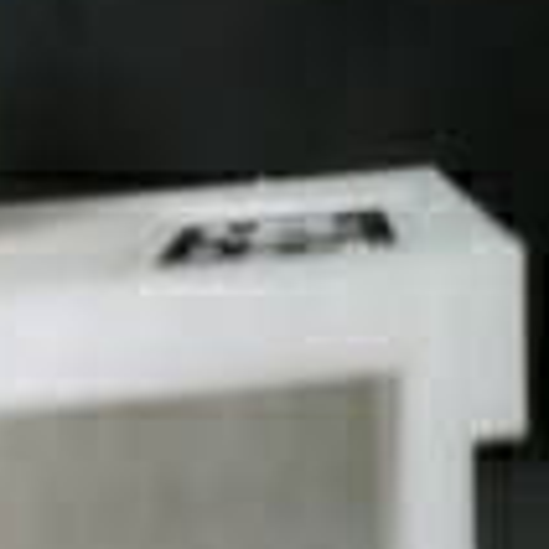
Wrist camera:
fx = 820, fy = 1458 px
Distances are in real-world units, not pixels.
### Next, the distance between the spot at pixel (x=489, y=214) and the spot at pixel (x=277, y=69).
28 millimetres

### How far do you reckon the spot at pixel (x=432, y=137) is from the spot at pixel (x=240, y=111)?
23 millimetres

### How far is it from the spot at pixel (x=80, y=515) over to the spot at pixel (x=499, y=225)?
56 millimetres

### What's the distance to the spot at pixel (x=489, y=214) from the camera position?
99 millimetres

